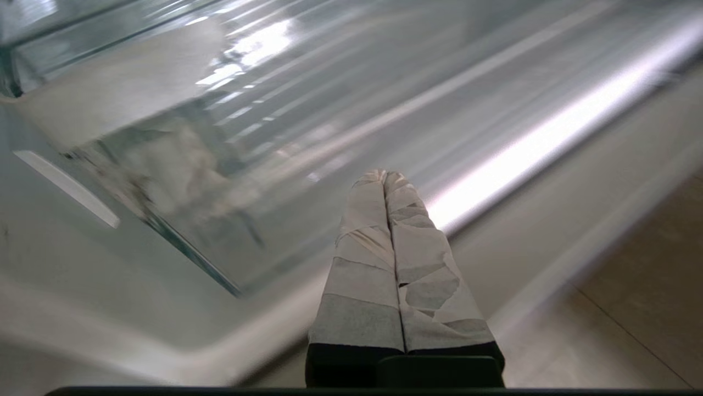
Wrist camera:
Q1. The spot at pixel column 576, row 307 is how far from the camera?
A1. 92.4 centimeters.

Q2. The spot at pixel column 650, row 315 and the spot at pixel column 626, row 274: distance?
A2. 12.2 centimeters.

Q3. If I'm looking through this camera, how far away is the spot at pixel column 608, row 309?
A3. 94.7 centimeters.

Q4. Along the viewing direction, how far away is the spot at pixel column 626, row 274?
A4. 102.1 centimeters.

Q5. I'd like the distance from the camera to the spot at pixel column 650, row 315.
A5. 93.9 centimeters.

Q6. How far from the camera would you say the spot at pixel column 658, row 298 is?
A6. 95.9 centimeters.

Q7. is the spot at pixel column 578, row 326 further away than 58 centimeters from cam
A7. Yes.

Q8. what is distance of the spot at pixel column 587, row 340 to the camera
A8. 91.5 centimeters.

